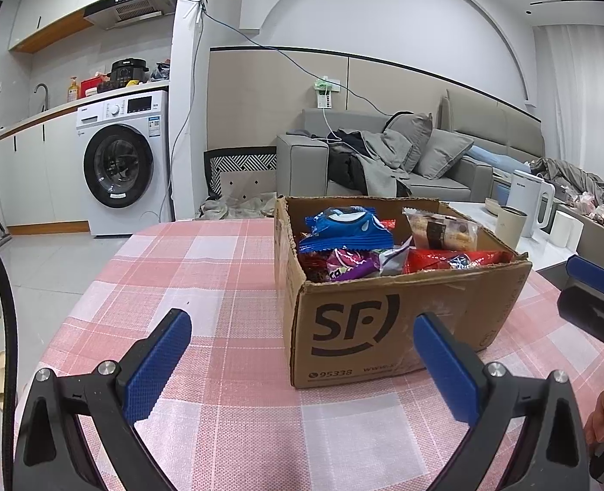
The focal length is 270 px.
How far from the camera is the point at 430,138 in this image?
6.298ft

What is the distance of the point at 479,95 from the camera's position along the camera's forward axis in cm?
220.5

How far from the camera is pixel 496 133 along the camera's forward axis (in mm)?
2341

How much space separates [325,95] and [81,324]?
235.5 cm

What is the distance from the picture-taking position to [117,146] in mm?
1524

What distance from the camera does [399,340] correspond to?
21.6 centimetres

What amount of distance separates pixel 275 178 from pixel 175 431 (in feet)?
7.59

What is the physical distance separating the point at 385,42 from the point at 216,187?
217.4 centimetres

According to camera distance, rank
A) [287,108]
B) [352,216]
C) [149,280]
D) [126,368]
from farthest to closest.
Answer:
[287,108], [149,280], [352,216], [126,368]

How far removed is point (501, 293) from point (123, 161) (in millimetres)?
2156

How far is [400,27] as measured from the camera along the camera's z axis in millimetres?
1844

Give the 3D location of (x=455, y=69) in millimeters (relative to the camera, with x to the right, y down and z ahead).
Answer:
(1691, -1903, 2076)

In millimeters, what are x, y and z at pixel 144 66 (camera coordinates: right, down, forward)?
(-1285, -1426, 1506)

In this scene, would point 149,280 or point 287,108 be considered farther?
point 287,108

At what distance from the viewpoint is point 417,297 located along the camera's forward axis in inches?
7.64

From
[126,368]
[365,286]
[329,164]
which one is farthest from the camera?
[329,164]

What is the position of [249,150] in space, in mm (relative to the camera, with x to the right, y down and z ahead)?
(-466, -842, 2233)

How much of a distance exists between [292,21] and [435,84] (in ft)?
5.08

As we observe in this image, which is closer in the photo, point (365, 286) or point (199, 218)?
point (365, 286)

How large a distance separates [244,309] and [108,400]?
30.0 cm

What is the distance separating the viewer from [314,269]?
241 millimetres

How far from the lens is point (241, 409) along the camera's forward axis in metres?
0.21

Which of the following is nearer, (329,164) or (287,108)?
(329,164)
